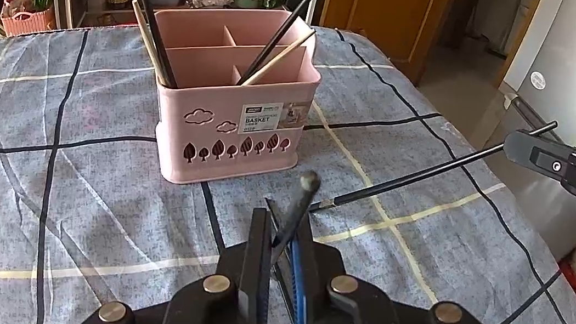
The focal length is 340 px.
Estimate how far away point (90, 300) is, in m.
0.208
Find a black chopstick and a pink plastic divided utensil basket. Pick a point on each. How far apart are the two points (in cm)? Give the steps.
Black chopstick: pixel (171, 80), depth ≈ 25.3 cm
Pink plastic divided utensil basket: pixel (218, 129), depth ≈ 30.1 cm
Offset across the image ≈ 4.8 cm
Depth offset = 30.1 - 25.3 = 4.8 cm
Distance = √(offset across the image² + depth offset²) = √(4.8² + 4.8²) = 6.8 cm
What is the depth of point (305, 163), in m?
0.377
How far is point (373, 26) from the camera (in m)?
1.681
